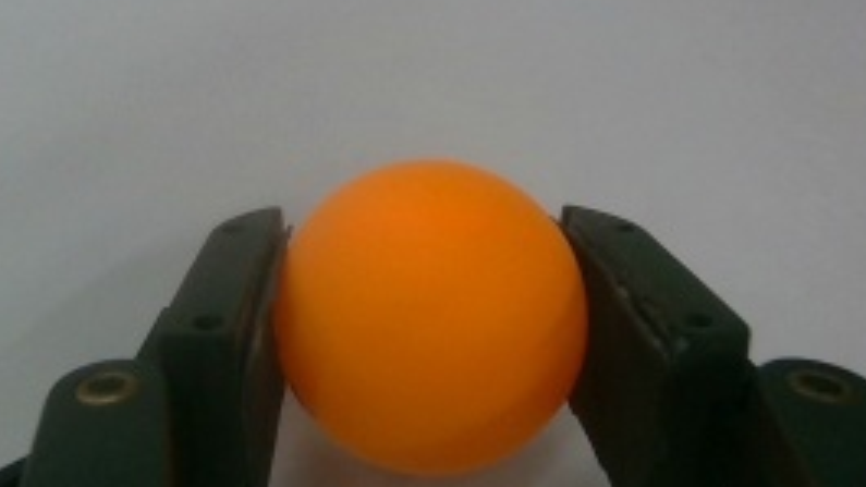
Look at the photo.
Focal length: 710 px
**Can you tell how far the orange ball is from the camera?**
about 67 mm

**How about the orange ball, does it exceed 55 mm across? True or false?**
false

